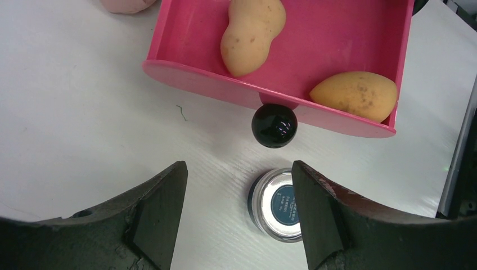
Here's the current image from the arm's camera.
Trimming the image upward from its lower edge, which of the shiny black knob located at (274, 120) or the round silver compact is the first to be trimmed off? the round silver compact
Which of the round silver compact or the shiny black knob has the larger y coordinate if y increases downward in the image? the round silver compact
